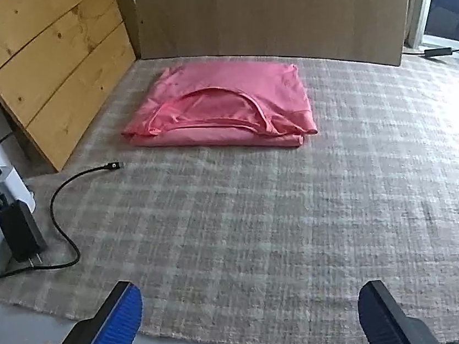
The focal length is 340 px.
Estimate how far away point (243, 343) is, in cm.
29.1
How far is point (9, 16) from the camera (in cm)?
33.7
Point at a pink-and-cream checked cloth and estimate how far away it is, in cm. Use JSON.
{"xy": [310, 205], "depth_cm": 39.8}
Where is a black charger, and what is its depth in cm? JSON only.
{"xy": [21, 229], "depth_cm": 32.4}
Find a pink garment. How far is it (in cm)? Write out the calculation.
Position in the image: (223, 106)
Edges: (142, 102), (310, 104)
Apparent span = sqrt((310 - 142)^2 + (104 - 102)^2) = 168 px
Real span: about 26.8 cm
Depth = focal length * real span / apparent span = 340 * 26.8 / 168 = 54.2 cm
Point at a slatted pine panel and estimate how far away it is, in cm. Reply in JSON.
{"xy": [45, 50], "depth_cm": 41.5}
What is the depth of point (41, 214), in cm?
39.5
